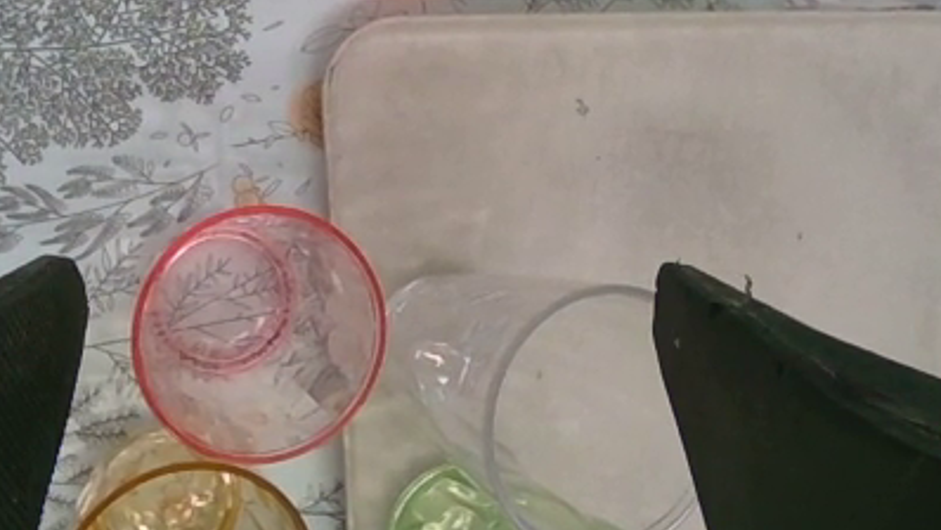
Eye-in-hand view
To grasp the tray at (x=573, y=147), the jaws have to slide right.
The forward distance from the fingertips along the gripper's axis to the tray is 0.203 meters.
